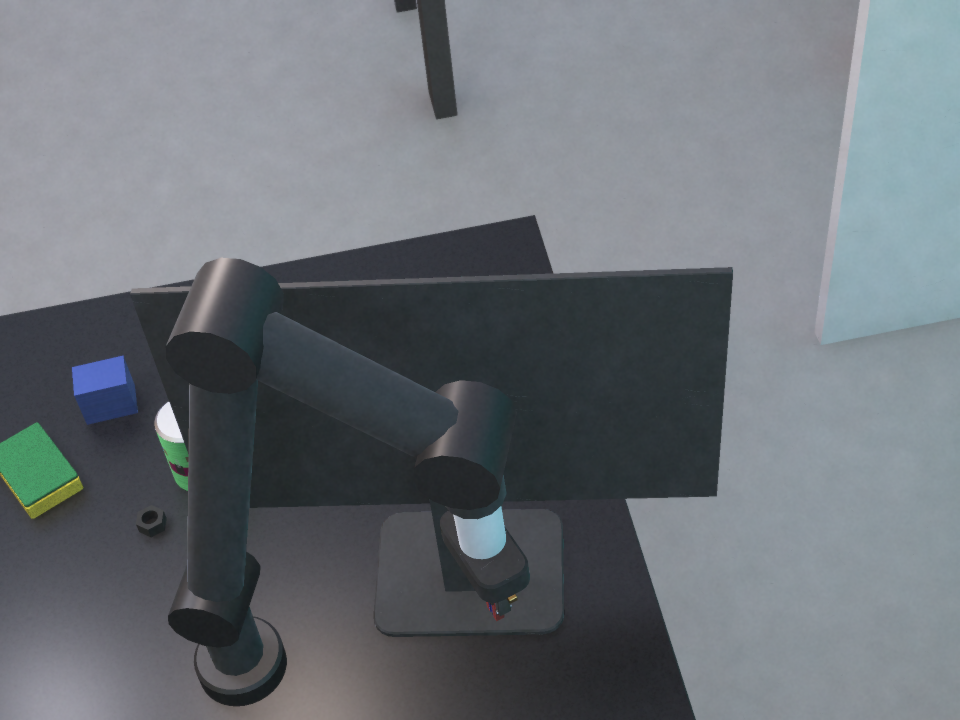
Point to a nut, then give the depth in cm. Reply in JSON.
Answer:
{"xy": [149, 515], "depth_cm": 183.9}

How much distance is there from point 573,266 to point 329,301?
1.641 metres

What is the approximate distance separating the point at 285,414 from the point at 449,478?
0.321 m

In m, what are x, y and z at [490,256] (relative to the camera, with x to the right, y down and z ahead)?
(0.015, -0.146, 2.103)

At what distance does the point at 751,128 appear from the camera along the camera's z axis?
10.632ft

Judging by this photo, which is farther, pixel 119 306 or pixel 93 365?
pixel 119 306

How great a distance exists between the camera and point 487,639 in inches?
66.81

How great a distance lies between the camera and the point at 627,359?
1.456 metres

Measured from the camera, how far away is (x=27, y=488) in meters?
1.852

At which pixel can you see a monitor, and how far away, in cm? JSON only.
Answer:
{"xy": [572, 385], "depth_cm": 148.8}

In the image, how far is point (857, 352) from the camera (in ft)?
9.187

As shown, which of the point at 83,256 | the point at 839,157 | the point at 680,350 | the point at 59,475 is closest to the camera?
the point at 680,350

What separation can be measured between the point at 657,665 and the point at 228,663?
47.4cm

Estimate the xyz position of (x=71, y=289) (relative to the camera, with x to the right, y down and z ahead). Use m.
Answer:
(-0.842, -0.145, 3.072)

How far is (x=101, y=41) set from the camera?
11.920ft

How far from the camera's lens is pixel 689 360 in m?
1.455

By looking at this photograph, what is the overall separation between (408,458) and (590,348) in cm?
25.8

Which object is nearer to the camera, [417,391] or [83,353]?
[417,391]

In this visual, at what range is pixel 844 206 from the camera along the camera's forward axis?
2.548m
